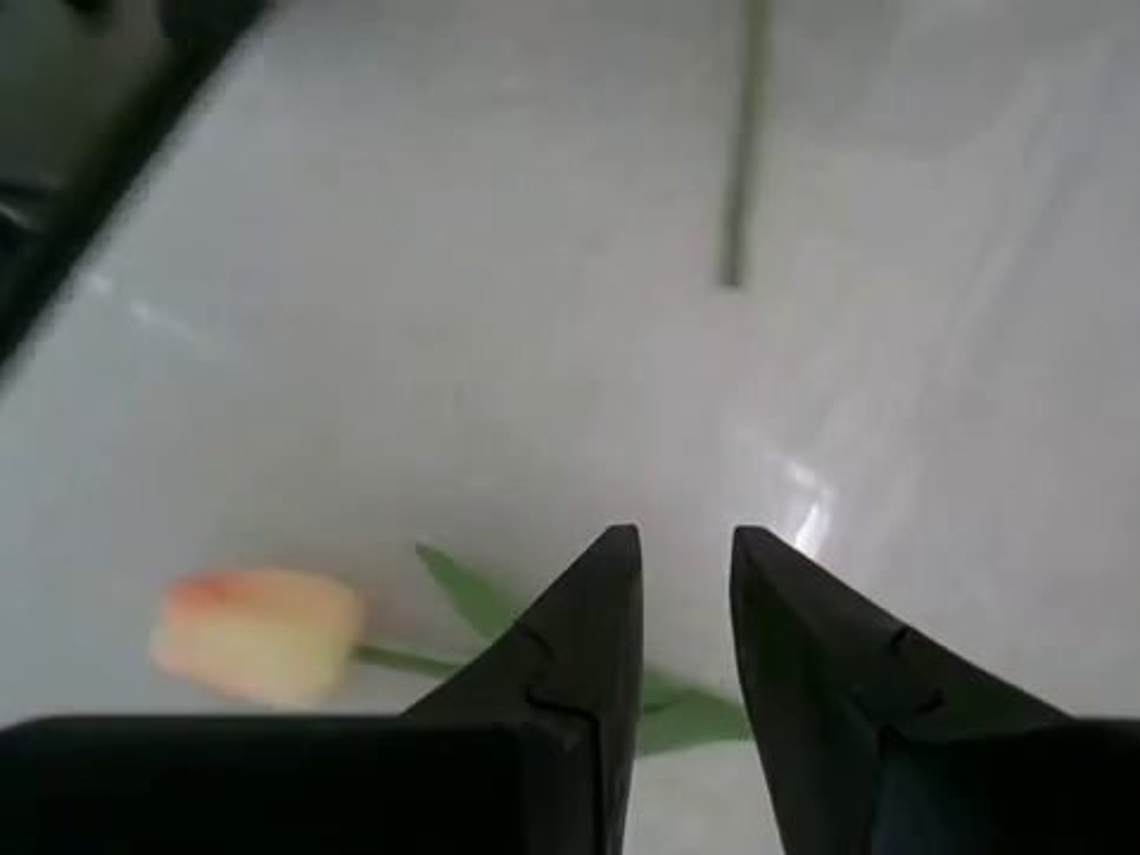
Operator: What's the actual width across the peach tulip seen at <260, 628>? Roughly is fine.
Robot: 4 cm
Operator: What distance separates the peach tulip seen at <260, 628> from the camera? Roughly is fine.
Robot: 18 cm
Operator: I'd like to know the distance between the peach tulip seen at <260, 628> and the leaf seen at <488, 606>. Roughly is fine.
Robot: 6 cm
